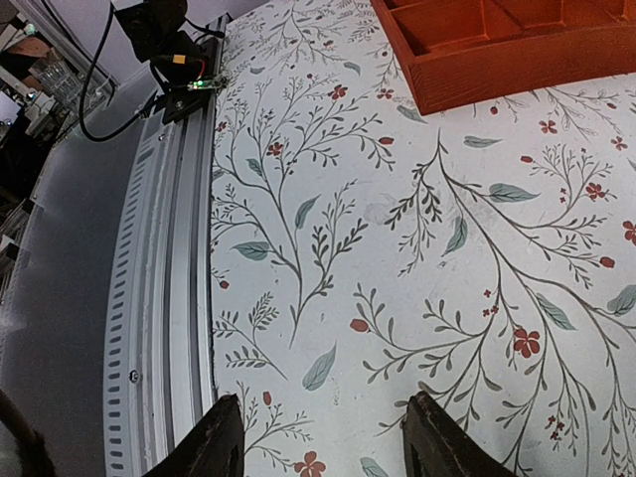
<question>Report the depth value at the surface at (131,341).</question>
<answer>24.4 centimetres</answer>
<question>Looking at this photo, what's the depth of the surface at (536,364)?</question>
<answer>13.7 centimetres</answer>
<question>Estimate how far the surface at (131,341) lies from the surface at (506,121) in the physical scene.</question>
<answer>33.7 centimetres</answer>
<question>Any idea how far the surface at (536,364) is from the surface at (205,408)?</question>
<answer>19.8 centimetres</answer>
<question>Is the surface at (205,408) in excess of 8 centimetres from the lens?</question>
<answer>yes</answer>
